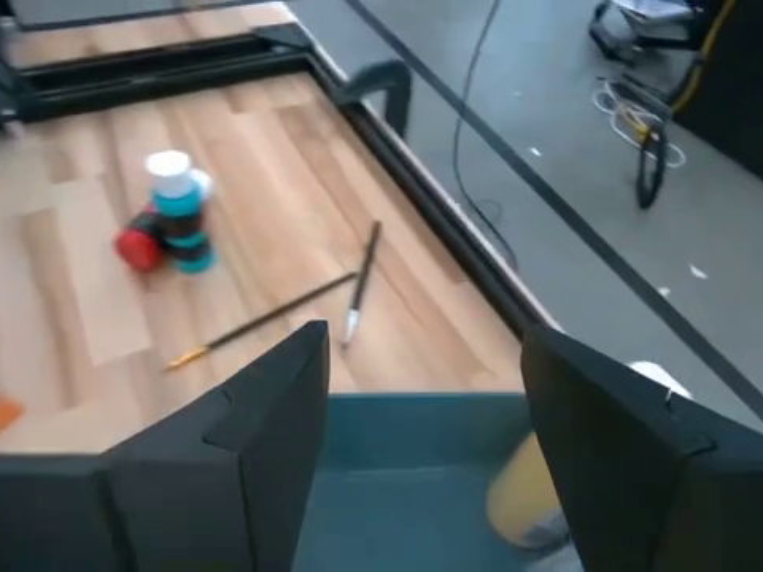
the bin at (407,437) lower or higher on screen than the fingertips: lower
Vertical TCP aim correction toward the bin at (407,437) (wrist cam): down
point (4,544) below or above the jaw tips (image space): below
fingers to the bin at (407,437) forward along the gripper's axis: 16.1 cm
